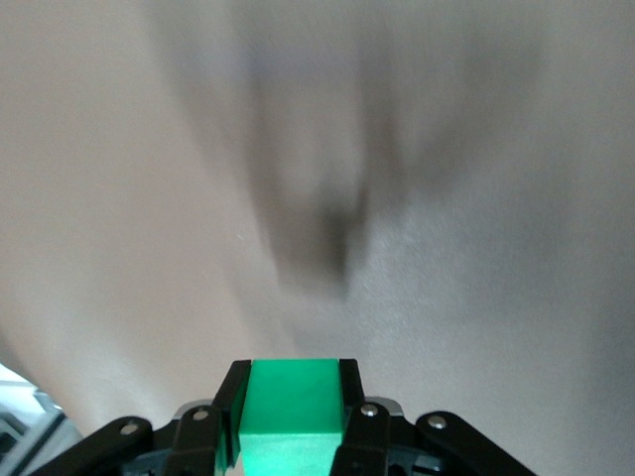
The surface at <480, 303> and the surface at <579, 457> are one hundred thirty-eight millimetres apart.
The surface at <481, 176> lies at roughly one hundred fifty-four millimetres from the camera.
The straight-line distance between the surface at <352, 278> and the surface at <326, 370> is fifty-four millimetres.
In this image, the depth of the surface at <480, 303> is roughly one hundred eighty-five millimetres.
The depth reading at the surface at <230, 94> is one hundred fifty-two millimetres.
